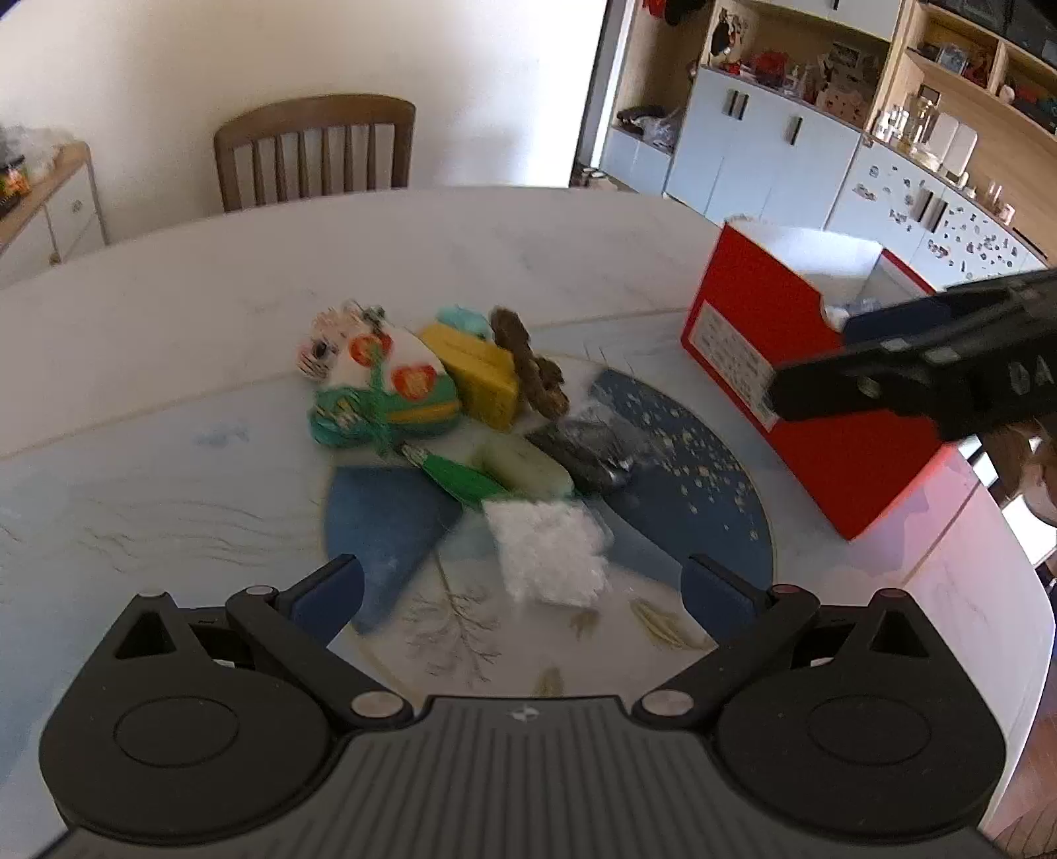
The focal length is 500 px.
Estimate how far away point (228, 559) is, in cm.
20.0
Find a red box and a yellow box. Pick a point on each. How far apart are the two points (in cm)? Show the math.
Red box: pixel (758, 314), depth ≈ 29.7 cm
Yellow box: pixel (482, 368), depth ≈ 27.0 cm
Offset in the image plane ≈ 18.5 cm
Depth offset = 29.7 - 27.0 = 2.7 cm
Distance = sqrt(offset in the image plane^2 + depth offset^2) = sqrt(18.5^2 + 2.7^2) = 18.7 cm
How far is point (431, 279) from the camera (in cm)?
38.5
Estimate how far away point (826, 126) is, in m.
1.476
